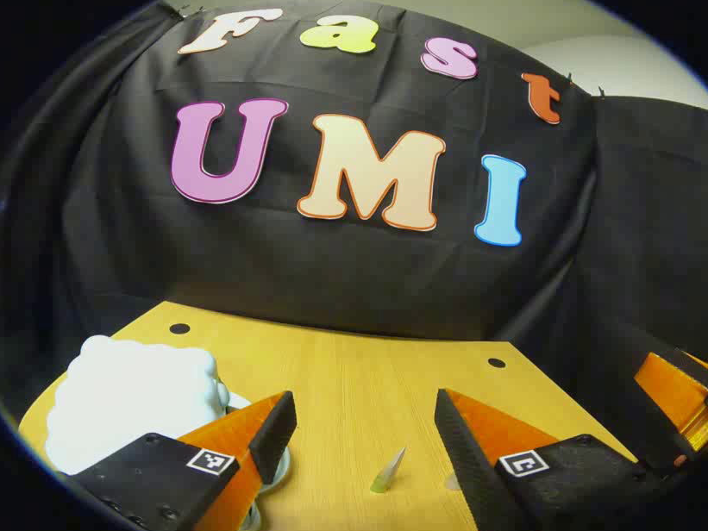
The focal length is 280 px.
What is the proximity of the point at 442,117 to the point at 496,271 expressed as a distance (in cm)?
50.6

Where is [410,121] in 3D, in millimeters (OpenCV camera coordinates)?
(137, -419, 608)

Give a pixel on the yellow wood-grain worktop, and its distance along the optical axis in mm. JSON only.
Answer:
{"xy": [370, 378], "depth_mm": 562}

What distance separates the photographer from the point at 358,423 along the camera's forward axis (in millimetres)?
411

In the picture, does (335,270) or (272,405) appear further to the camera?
(335,270)

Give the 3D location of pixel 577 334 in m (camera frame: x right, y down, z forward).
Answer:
(0.701, 0.238, 0.631)

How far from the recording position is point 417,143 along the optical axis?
0.622 meters

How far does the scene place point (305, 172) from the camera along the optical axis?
0.636 metres

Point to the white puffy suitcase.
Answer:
(133, 395)

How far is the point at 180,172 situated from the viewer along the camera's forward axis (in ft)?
1.998

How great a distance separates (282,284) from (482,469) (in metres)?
0.701

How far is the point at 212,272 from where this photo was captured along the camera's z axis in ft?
2.330

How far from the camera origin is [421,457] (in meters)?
0.337

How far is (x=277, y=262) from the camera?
70.5 centimetres

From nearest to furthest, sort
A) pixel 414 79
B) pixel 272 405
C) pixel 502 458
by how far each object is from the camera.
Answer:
pixel 502 458, pixel 272 405, pixel 414 79

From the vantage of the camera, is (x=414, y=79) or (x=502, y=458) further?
(x=414, y=79)

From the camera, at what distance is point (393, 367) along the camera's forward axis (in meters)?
0.615

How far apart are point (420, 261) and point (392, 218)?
0.148 metres

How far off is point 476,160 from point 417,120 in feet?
0.650
